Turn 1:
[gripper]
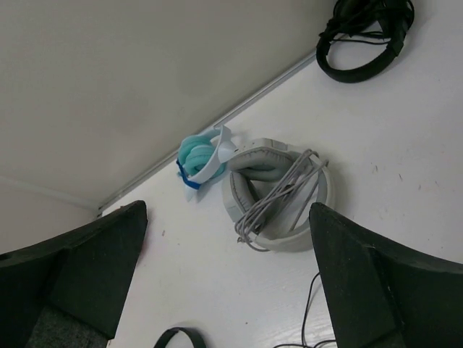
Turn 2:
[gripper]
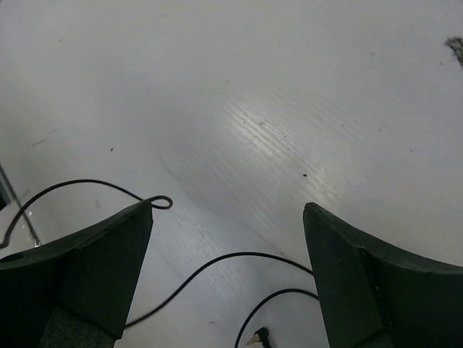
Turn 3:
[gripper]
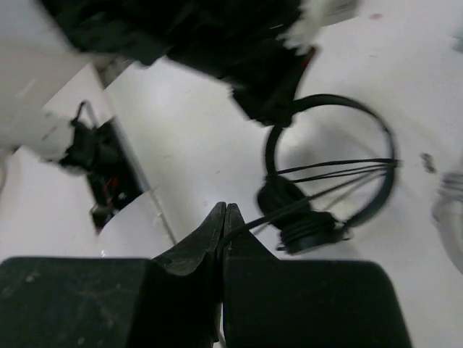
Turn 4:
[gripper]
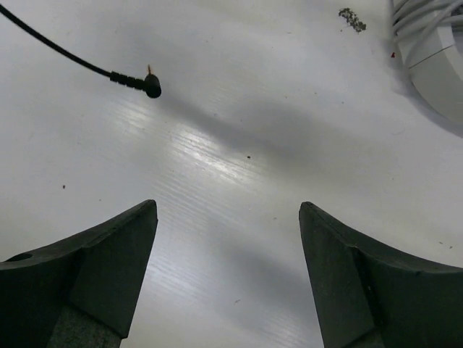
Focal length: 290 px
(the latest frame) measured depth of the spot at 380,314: 65 mm
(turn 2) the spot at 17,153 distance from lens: 348 mm
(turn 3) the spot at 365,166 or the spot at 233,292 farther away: The spot at 365,166
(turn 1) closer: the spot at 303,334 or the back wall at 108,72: The spot at 303,334
